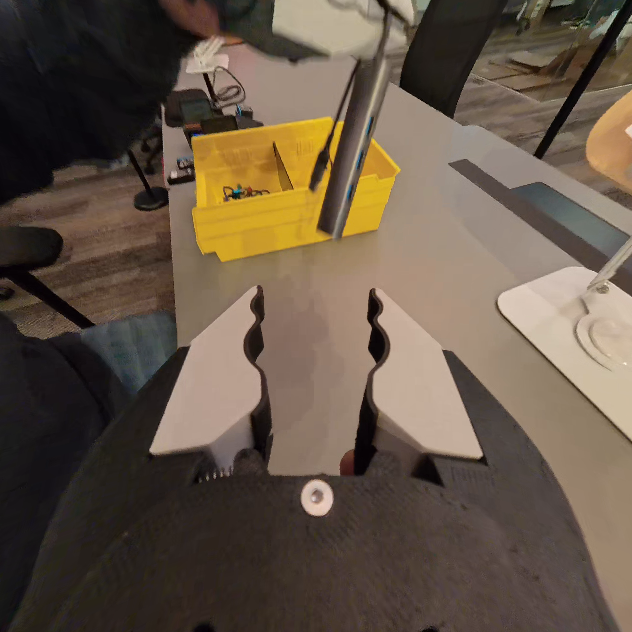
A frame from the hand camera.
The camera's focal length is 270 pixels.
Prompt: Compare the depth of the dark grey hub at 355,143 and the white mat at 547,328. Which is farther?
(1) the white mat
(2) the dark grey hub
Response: (1)

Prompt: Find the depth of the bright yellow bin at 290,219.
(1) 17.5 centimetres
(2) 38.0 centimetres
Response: (2)

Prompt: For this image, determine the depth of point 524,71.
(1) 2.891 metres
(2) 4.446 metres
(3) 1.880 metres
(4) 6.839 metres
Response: (1)

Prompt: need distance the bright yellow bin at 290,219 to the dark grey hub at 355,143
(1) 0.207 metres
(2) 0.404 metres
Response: (1)

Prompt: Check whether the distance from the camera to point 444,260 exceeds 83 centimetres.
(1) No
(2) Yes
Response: (1)

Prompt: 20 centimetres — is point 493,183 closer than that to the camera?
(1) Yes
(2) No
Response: (2)

